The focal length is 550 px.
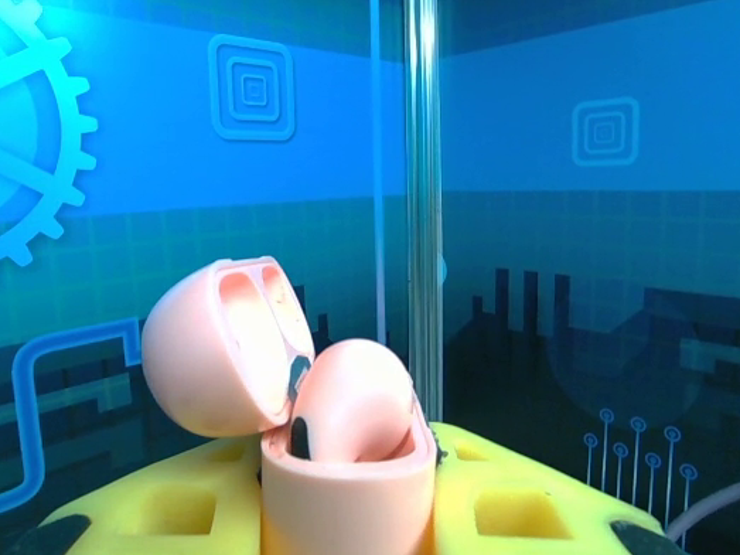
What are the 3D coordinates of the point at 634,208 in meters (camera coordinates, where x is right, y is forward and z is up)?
(0.302, 0.641, 0.079)

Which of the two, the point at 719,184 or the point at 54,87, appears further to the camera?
the point at 719,184

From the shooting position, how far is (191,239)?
591mm

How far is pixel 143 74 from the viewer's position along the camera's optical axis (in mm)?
533

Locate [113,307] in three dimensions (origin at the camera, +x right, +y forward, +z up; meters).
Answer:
(-0.257, 0.538, -0.031)

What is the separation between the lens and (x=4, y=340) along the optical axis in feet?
1.55

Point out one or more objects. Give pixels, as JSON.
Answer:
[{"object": "charging case", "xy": [347, 484]}]

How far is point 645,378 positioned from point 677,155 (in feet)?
0.84

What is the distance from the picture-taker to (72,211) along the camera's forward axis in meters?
0.50

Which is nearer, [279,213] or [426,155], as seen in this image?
[279,213]

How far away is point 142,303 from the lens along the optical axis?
22.02 inches

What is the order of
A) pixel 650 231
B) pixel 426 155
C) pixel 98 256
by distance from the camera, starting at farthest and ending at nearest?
pixel 426 155
pixel 650 231
pixel 98 256

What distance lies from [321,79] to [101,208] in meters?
0.32

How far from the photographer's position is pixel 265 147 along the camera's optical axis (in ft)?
2.12

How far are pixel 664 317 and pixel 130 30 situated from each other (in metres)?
0.65

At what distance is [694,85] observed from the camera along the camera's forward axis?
580 mm

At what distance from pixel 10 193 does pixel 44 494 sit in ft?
0.93

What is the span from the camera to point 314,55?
0.68m
